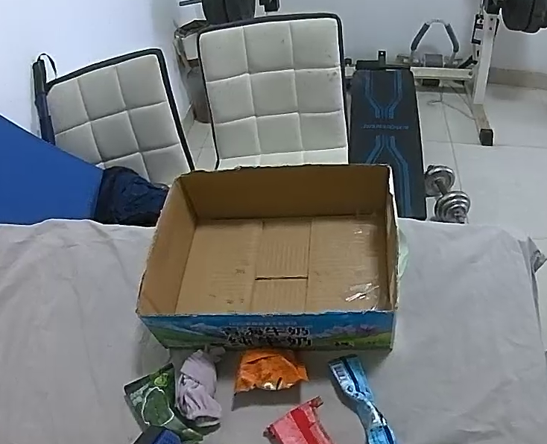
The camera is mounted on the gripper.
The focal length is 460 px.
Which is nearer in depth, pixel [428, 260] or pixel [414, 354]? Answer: Pixel [414, 354].
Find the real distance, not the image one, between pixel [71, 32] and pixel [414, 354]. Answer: 1.43 m.
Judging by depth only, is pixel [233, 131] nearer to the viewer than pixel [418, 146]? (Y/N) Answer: Y.
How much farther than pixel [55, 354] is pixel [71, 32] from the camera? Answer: 0.67 m.
